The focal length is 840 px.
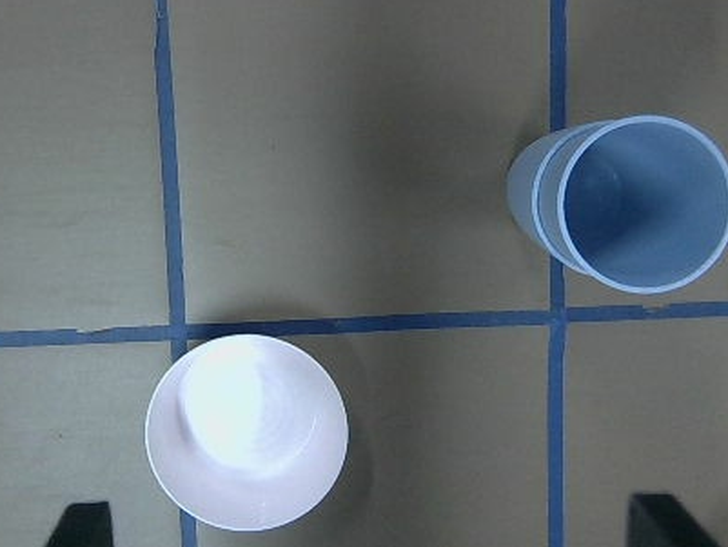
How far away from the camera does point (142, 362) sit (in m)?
0.533

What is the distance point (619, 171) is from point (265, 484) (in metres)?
0.288

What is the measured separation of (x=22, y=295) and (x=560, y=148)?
0.335 metres

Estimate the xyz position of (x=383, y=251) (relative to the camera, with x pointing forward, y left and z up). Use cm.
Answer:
(53.3, -1.2, 1.4)

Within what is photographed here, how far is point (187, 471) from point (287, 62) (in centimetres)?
26.0

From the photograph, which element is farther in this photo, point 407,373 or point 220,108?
point 407,373

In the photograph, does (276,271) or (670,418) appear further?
(670,418)

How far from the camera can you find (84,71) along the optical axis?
1.633 feet

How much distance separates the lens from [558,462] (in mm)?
567

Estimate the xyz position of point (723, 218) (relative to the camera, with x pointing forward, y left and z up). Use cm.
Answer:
(39.3, -16.2, 2.5)

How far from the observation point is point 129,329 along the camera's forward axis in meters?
0.529

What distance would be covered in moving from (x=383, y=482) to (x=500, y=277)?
153 millimetres

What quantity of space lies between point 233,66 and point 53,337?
205 millimetres

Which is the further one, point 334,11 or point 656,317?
point 656,317

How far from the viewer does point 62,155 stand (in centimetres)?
50.6

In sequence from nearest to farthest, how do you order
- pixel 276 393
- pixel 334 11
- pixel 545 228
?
pixel 545 228 → pixel 334 11 → pixel 276 393

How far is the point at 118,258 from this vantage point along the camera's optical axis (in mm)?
520

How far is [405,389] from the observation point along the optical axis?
550 millimetres

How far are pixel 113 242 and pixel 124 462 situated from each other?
0.471 ft

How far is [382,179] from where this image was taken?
0.524 m

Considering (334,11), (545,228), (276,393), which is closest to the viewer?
(545,228)

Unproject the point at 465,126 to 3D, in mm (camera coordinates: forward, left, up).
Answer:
(523, -63, 91)

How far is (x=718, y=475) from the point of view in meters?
0.577
